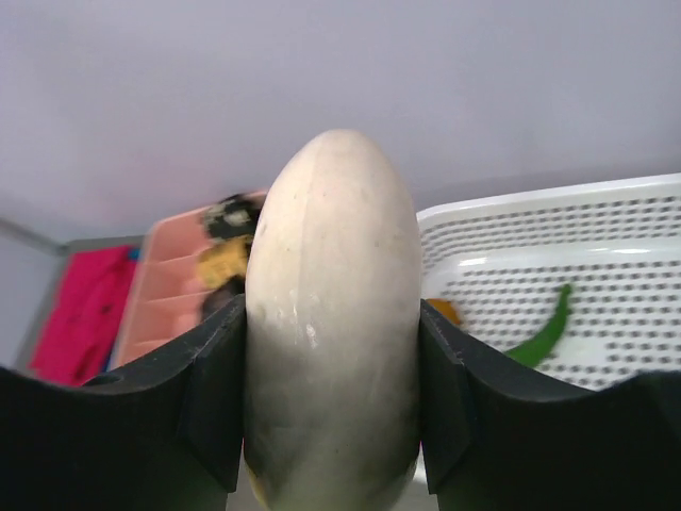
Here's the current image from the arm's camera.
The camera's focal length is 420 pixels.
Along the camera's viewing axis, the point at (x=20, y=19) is 339 mm out.
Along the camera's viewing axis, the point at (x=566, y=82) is 296 mm out.
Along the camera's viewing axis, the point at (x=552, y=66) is 286 mm out.
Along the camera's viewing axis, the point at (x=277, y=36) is 306 mm out.
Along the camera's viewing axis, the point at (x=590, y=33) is 259 mm out.
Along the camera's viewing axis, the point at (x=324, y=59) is 318 mm out.
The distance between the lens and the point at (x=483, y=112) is 338 mm.
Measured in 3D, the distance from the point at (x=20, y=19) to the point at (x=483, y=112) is 386 mm.
